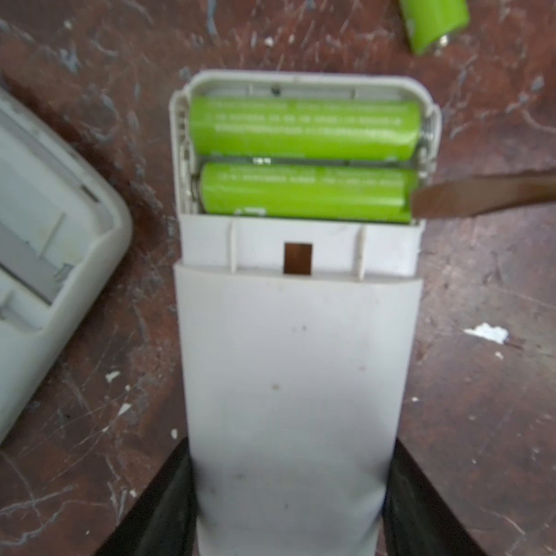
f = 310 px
Question: to get to the battery at (296,192), which way does the gripper go and how far on each axis
Measure in cm. Roughly is fine.
Answer: 0cm to the right, then 7cm up, then 0cm forward

